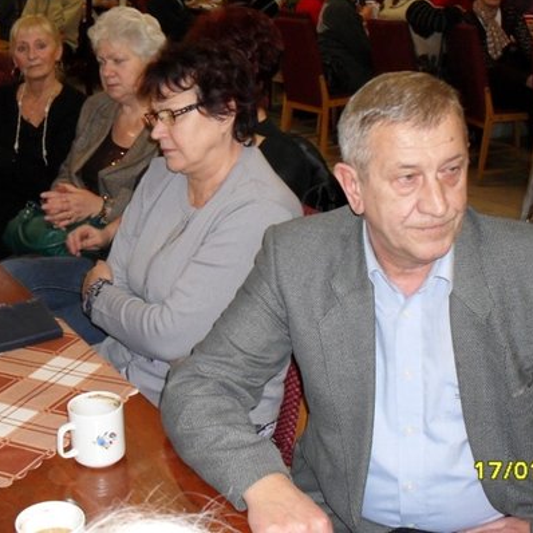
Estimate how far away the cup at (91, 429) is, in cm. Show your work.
Edge pixels: (92, 390), (92, 468)
Real size ~ 11.2 cm
Size in pixels = 468 - 390 = 78 px
Focal length ~ 960 px
Distance from the camera = focal length * real size / size in pixels = 960 * 11.2 / 78 = 137.8 cm
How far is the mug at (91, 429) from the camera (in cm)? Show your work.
Edge pixels: (92, 390), (92, 468)
Real size ~ 11.2 cm
Size in pixels = 468 - 390 = 78 px
Distance from the camera = focal length * real size / size in pixels = 960 * 11.2 / 78 = 137.8 cm
